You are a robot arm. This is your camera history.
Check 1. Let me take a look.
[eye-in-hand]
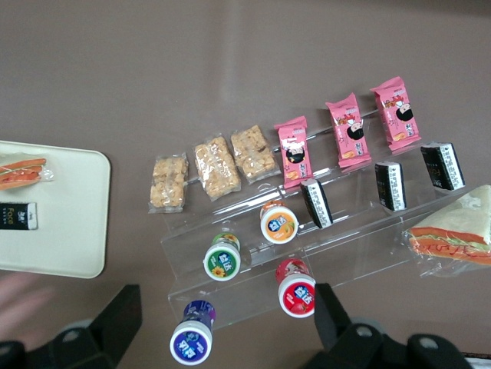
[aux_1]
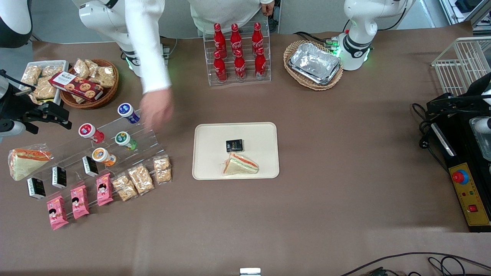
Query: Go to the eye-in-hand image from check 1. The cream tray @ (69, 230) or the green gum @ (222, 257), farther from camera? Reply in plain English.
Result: Checking the cream tray @ (69, 230) against the green gum @ (222, 257), the farther from the camera turns out to be the cream tray.
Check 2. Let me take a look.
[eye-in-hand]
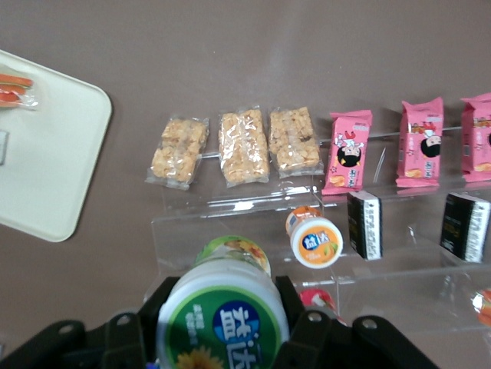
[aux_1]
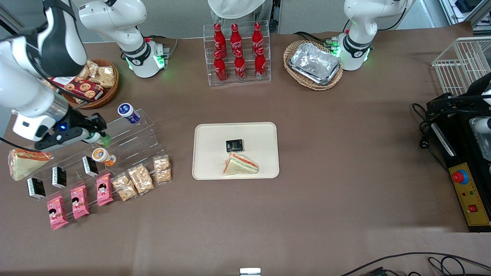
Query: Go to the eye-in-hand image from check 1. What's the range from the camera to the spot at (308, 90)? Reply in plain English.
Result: The spot at (308, 90) is at a depth of 58.4 cm.
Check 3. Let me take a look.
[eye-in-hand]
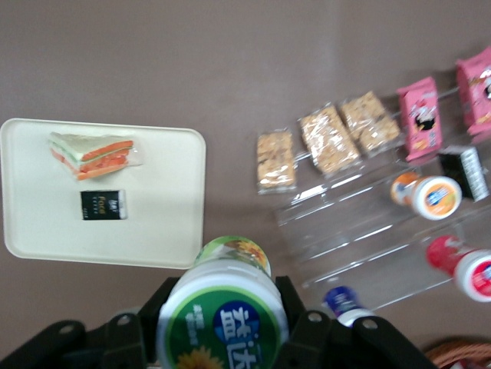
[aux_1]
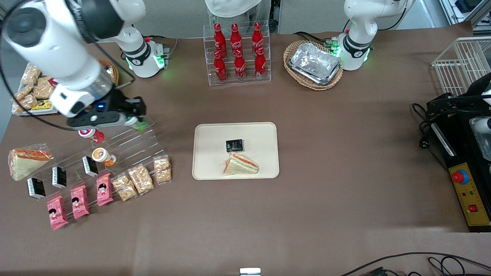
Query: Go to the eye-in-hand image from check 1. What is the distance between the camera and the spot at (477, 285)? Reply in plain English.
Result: The depth of the spot at (477, 285) is 61.7 cm.
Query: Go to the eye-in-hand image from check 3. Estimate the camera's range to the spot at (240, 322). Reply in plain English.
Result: Along the camera's viewing axis, the spot at (240, 322) is 11.7 cm out.
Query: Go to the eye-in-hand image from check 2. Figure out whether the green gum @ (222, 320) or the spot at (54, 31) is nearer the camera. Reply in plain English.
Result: Of the spot at (54, 31) and the green gum @ (222, 320), the lower depth value goes to the green gum @ (222, 320).
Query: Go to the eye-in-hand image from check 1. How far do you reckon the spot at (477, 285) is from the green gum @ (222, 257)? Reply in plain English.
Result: In the real scene, the spot at (477, 285) and the green gum @ (222, 257) are separated by 55.8 cm, point to point.
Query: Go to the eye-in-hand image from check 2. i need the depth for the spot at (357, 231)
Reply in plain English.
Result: The scene depth at the spot at (357, 231) is 35.6 cm.
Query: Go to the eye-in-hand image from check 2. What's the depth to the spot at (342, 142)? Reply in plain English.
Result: From the lens, the spot at (342, 142) is about 40.7 cm away.
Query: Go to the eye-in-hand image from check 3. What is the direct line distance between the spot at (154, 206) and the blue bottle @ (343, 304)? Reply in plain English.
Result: The real-world distance between the spot at (154, 206) and the blue bottle @ (343, 304) is approximately 37.0 cm.
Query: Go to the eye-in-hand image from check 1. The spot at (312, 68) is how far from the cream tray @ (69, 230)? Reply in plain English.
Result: The estimated distance from the spot at (312, 68) to the cream tray @ (69, 230) is 59.6 cm.
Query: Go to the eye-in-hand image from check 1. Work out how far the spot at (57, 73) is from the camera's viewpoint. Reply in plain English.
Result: The range from the camera to the spot at (57, 73) is 58.4 cm.
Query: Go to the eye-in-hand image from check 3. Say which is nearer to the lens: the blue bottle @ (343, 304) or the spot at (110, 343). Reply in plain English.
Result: Between the blue bottle @ (343, 304) and the spot at (110, 343), the one closer to the camera is the spot at (110, 343).
